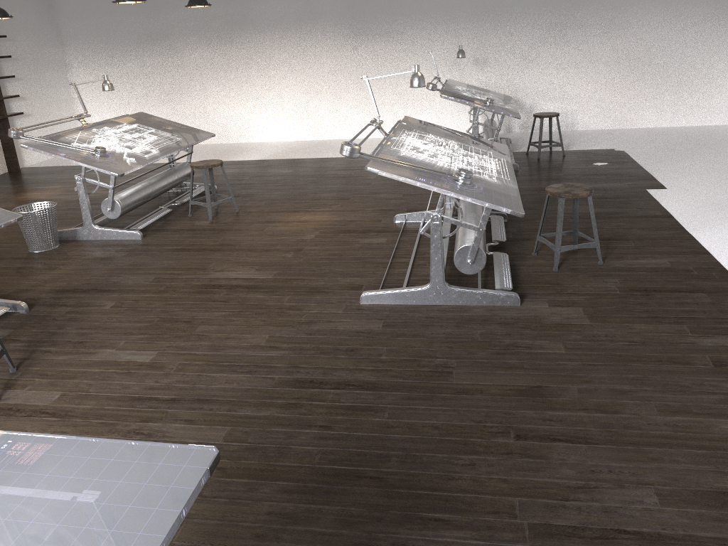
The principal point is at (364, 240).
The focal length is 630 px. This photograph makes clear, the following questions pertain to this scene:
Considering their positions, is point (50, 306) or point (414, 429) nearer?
point (414, 429)

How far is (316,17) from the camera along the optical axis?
9.60 meters

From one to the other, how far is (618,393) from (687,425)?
0.32 meters

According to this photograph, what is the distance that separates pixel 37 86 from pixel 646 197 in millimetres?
8960

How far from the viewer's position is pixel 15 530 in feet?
3.92

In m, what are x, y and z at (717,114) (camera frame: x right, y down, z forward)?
(5.11, -1.82, 9.09)

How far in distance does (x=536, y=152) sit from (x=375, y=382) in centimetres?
578

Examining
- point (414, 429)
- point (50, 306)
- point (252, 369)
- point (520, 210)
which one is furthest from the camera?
point (50, 306)

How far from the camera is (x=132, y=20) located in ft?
33.1

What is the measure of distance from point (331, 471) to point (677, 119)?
8649mm

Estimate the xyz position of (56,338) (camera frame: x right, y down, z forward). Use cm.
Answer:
(-185, 59, 378)

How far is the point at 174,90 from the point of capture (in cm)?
1036

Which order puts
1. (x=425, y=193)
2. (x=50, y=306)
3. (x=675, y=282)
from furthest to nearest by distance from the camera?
(x=425, y=193) → (x=50, y=306) → (x=675, y=282)

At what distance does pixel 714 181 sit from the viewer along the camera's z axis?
20.3 feet

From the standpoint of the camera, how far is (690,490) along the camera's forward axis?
2.25 m

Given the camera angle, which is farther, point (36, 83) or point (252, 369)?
point (36, 83)

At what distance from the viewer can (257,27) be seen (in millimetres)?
9806

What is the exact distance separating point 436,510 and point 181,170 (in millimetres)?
5367

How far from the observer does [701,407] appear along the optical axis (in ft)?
8.90

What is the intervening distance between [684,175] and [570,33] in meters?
3.49

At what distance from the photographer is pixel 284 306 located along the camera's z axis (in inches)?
158

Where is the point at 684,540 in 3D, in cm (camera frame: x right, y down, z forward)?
(104, 97, 204)

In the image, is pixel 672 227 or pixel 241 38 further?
pixel 241 38
